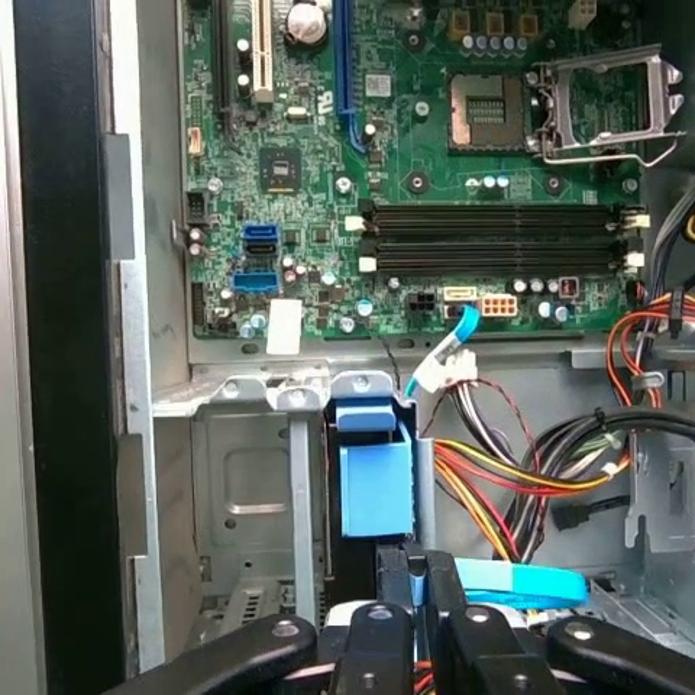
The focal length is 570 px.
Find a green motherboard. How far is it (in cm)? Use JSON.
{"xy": [368, 184], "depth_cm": 29.7}
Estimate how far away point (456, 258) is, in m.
0.30
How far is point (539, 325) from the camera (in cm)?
31.0
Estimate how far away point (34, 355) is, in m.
0.14
